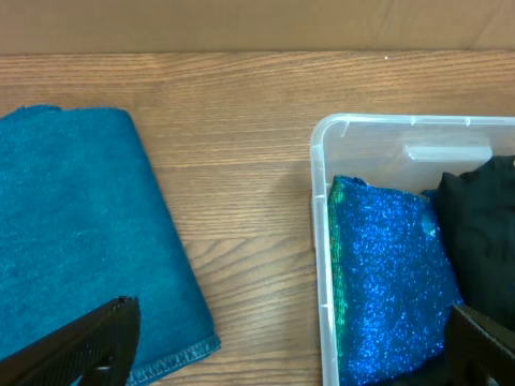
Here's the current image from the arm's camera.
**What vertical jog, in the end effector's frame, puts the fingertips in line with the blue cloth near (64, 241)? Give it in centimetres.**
down by 10.7

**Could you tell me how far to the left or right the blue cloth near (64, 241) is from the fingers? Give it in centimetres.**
left by 20.8

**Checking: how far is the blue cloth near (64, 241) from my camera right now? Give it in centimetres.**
31.8

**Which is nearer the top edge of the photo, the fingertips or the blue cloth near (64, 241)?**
the blue cloth near (64, 241)

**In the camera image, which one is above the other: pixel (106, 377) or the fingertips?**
the fingertips

